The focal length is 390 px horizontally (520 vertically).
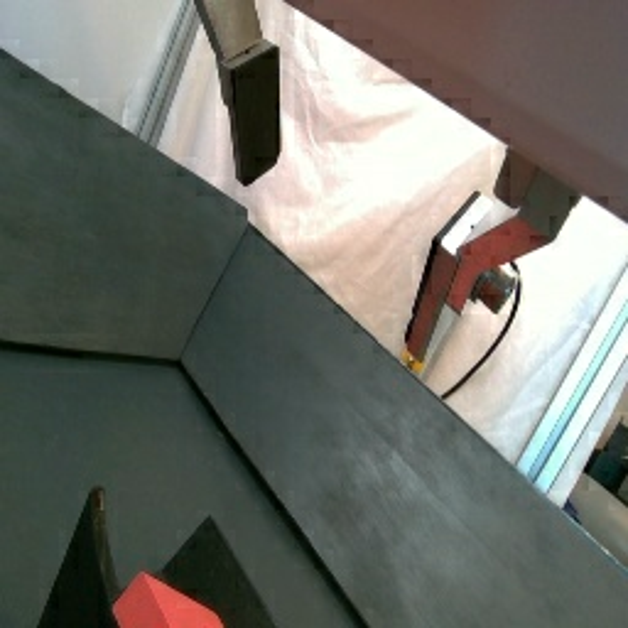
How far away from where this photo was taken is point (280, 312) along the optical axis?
1.716 feet

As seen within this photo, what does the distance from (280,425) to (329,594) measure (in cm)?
13.9

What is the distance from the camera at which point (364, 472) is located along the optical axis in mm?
403

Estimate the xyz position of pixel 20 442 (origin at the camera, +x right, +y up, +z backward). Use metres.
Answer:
(-0.206, -0.068, -0.274)

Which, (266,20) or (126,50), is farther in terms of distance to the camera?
(126,50)

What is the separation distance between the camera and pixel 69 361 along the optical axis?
372mm

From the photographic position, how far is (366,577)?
349 millimetres

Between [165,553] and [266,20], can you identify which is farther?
[266,20]

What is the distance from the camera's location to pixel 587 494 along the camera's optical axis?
6.313ft

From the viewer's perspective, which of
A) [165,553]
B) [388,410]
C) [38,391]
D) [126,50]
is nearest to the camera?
[165,553]

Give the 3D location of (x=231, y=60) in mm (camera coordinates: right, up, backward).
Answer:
(-27, 69, -137)

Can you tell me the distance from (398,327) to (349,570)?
0.936 feet

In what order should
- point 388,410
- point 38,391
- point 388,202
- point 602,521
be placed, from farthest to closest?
point 602,521 → point 388,202 → point 388,410 → point 38,391

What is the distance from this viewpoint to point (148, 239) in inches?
18.16

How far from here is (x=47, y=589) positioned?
0.704 ft

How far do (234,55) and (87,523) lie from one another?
0.547 ft

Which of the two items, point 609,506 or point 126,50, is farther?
point 609,506

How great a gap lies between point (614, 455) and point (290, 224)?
376.2 centimetres

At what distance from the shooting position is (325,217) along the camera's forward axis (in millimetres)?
640

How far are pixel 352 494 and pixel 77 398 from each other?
268 mm

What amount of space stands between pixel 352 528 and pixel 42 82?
0.450 meters

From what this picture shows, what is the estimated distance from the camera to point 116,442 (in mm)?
330

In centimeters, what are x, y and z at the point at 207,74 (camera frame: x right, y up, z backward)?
(-23.1, 42.1, -88.7)
